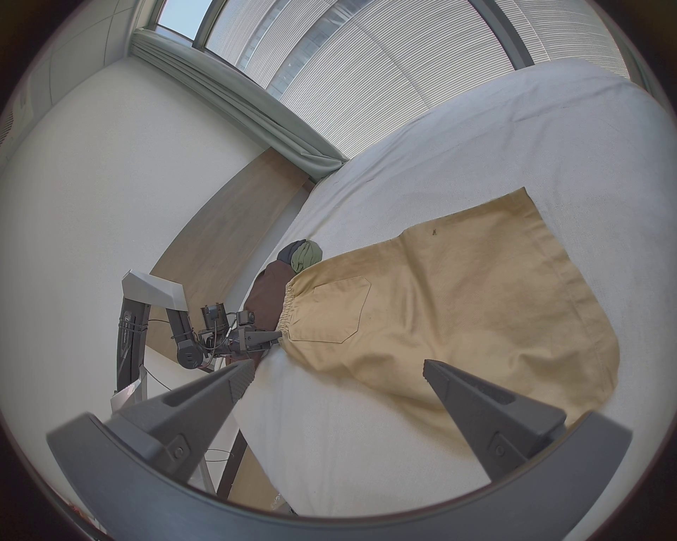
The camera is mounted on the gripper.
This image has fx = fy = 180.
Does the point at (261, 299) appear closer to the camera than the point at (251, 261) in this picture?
Yes.
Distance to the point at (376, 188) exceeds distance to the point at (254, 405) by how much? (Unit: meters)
0.188 m.
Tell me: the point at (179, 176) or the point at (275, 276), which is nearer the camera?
The point at (275, 276).
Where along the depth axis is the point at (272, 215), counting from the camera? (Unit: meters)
1.122 m.
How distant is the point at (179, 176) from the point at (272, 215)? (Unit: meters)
0.640 m.
